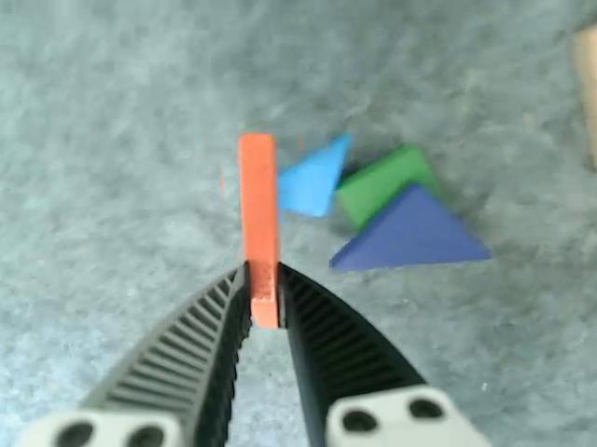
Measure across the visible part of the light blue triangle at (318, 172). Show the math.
Actual size: about 1.8 cm
Opposite edges: (293, 165), (338, 179)
Size in pixels = sqrt((338 - 293)^2 + (179 - 165)^2) = 47 px
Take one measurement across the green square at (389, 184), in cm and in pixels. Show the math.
Actual size: about 3.6 cm
Opposite edges: (341, 204), (430, 168)
Size in pixels = sqrt((430 - 341)^2 + (204 - 168)^2) = 96 px
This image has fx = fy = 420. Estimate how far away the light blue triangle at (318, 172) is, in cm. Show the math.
Depth = focal length * actual size / size in pixels = 420 * 1.8 / 47 = 16.1 cm
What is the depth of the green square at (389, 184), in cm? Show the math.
Depth = focal length * actual size / size in pixels = 420 * 3.6 / 96 = 15.8 cm
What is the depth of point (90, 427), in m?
0.07
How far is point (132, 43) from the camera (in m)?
0.15
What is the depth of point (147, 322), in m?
0.20
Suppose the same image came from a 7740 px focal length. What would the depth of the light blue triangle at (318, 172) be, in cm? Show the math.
Depth = focal length * actual size / size in pixels = 7740 * 1.8 / 47 = 296.4 cm
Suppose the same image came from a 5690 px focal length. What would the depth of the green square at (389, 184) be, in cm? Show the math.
Depth = focal length * actual size / size in pixels = 5690 * 3.6 / 96 = 213.4 cm
